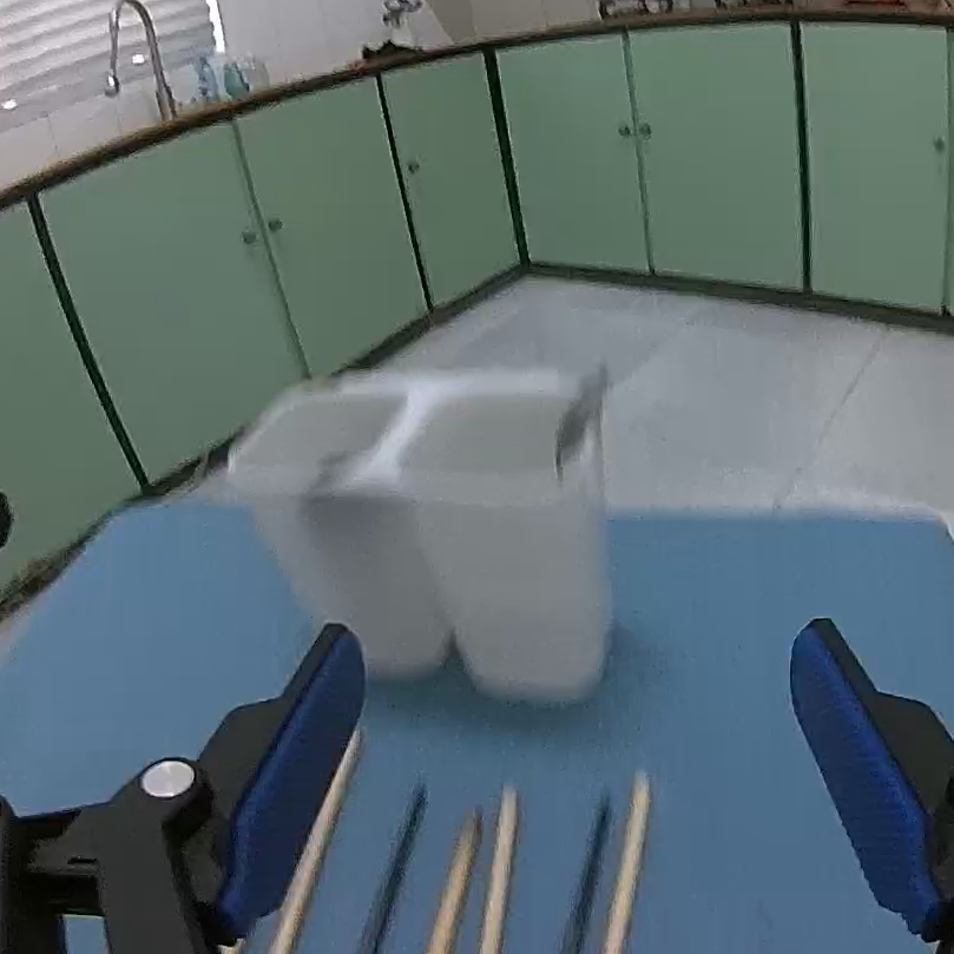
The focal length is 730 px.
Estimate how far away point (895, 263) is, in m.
1.61
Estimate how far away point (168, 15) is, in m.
1.57
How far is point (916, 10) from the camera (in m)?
1.26
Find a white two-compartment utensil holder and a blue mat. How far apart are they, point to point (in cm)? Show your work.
White two-compartment utensil holder: pixel (458, 522), depth ≈ 25.2 cm
Blue mat: pixel (764, 698), depth ≈ 29.5 cm
Offset in the image plane ≈ 14.9 cm
Depth offset = 29.5 - 25.2 = 4.3 cm
Total distance = √(offset in the image plane² + depth offset²) = √(14.9² + 4.3²) = 15.5 cm
